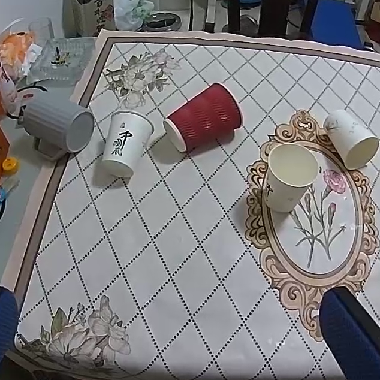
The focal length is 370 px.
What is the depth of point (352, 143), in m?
0.545
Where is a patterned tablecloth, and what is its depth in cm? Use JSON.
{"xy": [164, 254], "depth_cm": 52.1}
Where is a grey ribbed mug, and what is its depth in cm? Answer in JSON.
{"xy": [59, 126], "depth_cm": 58.1}
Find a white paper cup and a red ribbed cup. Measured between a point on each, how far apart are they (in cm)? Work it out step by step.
White paper cup: at (289, 177), depth ≈ 48.5 cm
Red ribbed cup: at (205, 126), depth ≈ 58.4 cm
Gap in the image plane ≈ 13.4 cm
Depth gap = 58.4 - 48.5 = 9.9 cm
Total distance = √(gap in the image plane² + depth gap²) = √(13.4² + 9.9²) = 16.7 cm
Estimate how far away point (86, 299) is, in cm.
48.7
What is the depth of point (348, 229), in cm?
52.3
